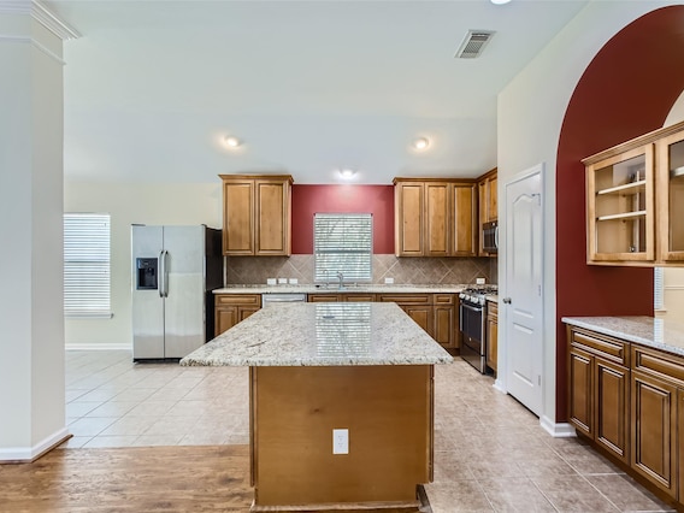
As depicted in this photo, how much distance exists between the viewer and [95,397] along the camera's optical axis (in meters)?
3.63

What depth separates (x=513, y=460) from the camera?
2316mm

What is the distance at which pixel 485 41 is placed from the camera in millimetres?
2696

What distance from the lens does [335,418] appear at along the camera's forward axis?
189 centimetres

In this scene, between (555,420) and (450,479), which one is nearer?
(450,479)

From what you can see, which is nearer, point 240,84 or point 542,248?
point 542,248

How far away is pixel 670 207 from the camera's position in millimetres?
1949

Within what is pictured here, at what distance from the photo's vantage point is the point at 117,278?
18.0 ft

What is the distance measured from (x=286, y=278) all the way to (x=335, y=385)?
3.82 metres

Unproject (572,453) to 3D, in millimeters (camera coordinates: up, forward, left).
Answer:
(-1322, 2374, -1551)

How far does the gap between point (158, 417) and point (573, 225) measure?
368 cm

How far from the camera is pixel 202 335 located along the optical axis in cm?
485

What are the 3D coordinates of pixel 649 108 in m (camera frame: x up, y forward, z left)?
(1.04, 2.47, -2.18)

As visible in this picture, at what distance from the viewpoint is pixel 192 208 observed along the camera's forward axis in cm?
551

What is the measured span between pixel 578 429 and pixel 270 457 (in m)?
2.11

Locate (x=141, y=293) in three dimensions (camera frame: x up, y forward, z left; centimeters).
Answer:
(-48, 484, 259)

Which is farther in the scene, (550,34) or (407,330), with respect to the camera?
(550,34)

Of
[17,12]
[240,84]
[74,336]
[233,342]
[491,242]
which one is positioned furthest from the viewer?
[74,336]

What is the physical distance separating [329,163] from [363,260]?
1.55 m

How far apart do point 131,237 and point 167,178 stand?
104cm

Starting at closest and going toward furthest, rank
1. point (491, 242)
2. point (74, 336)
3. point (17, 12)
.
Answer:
point (17, 12), point (491, 242), point (74, 336)

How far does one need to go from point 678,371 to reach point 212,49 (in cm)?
368

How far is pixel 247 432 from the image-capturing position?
281cm
